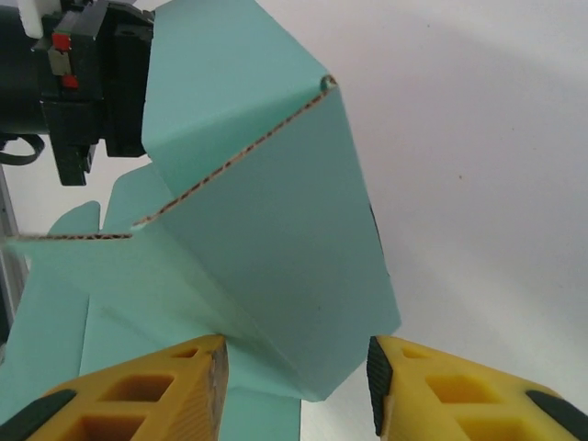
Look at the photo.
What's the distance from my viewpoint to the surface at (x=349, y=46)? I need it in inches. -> About 13.9 inches.
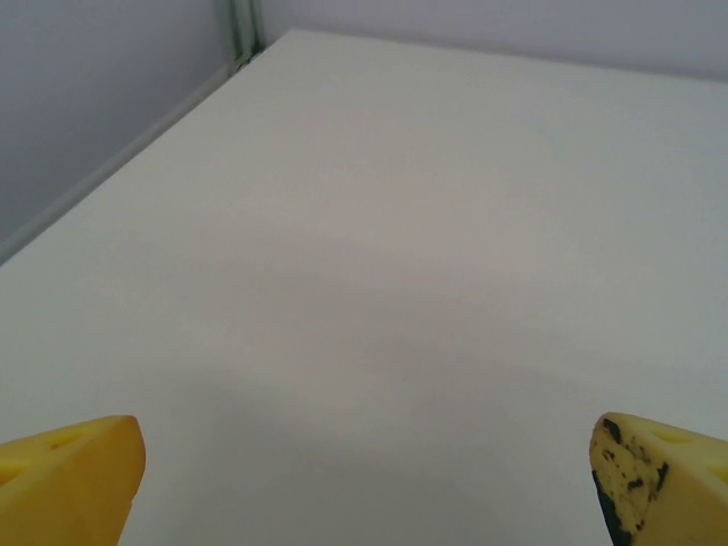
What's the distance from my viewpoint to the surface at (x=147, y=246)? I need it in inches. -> About 9.2 inches.
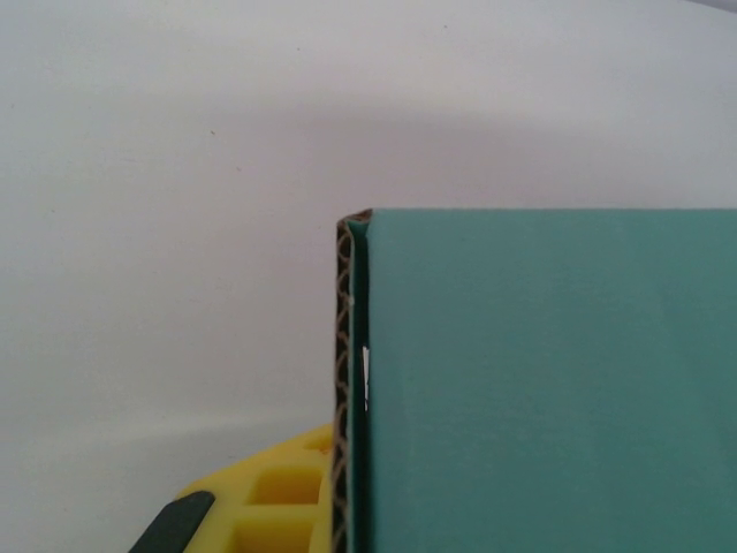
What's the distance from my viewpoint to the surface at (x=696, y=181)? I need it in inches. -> About 13.5 inches.
